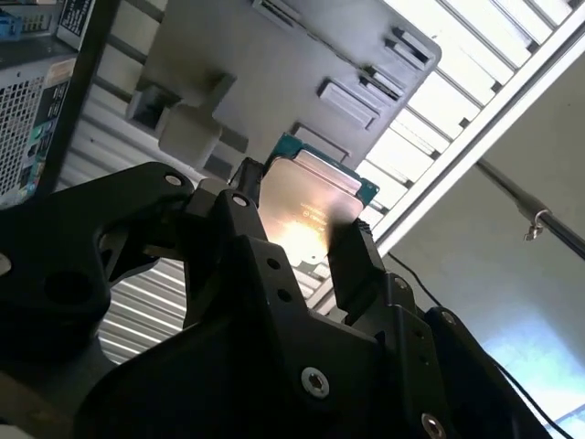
Work out whether the spot at pixel [469, 86] or the cpu at pixel [308, 204] is the more distant one. Reply in plain English.
Answer:
Comparing the spot at pixel [469, 86] with the cpu at pixel [308, 204], the object at greater depth is the spot at pixel [469, 86].
I'm trying to figure out how much farther back the spot at pixel [468, 244] is than the spot at pixel [244, 114]. Any idea (mm)? Reply in plain English.
Answer:
Relative to the spot at pixel [244, 114], the spot at pixel [468, 244] is further back by 1120 mm.
What's the distance from my viewpoint to the spot at pixel [451, 69] (mm)? Reply in plain English.
Answer:
The camera is separated from the spot at pixel [451, 69] by 327 mm.
